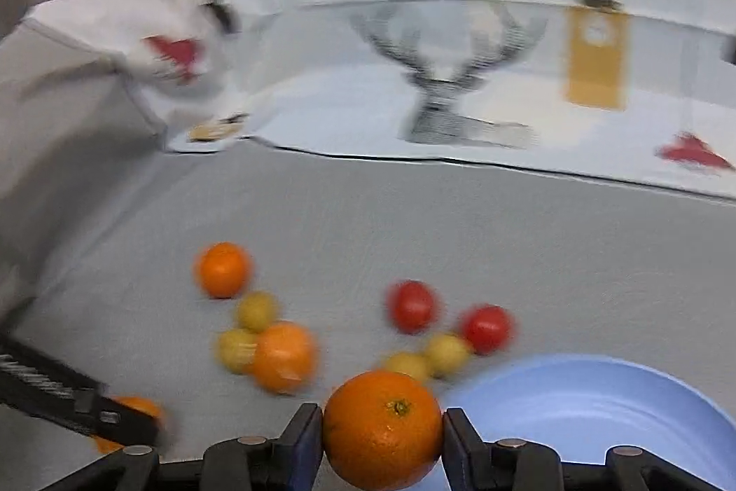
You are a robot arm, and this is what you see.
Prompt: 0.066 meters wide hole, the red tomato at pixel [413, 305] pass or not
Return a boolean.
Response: True

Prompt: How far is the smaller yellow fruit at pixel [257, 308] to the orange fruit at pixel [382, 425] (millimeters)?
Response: Just about 197 millimeters.

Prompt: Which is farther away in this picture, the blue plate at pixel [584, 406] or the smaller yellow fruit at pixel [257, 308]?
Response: The more distant is the smaller yellow fruit.

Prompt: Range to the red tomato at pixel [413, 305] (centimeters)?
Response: 31.6 centimeters from the camera.

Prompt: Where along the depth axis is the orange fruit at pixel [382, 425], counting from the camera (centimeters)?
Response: Depth: 13.9 centimeters.

